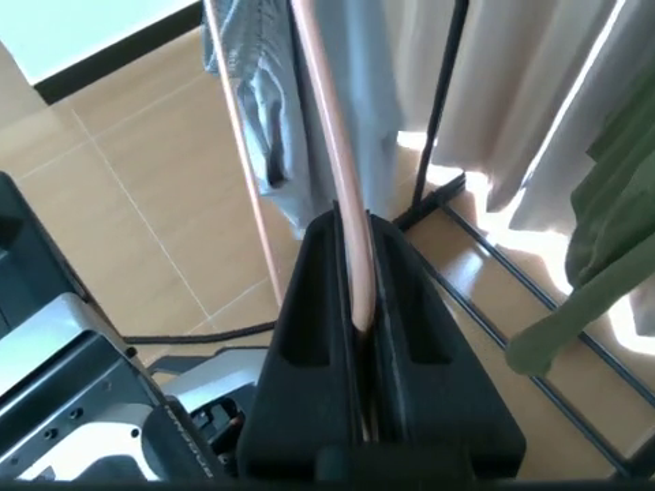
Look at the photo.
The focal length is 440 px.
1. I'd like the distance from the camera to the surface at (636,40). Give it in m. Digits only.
0.642
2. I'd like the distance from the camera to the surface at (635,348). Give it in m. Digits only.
0.976
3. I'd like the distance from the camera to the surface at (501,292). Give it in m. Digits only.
1.061
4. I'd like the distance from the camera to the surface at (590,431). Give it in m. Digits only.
0.909
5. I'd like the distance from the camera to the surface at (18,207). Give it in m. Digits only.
0.456
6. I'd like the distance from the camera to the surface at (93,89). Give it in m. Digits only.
1.531
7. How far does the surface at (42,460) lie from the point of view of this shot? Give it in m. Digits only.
0.355
